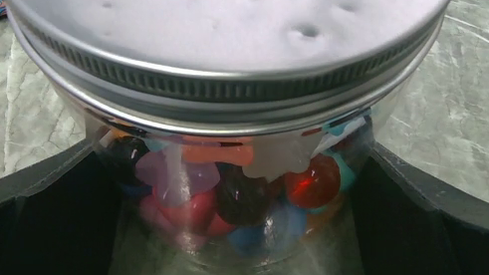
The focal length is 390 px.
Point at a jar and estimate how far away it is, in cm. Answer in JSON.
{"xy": [233, 11], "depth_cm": 5.5}
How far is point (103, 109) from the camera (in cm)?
6.0
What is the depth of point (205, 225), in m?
0.099
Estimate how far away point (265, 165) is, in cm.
7.4
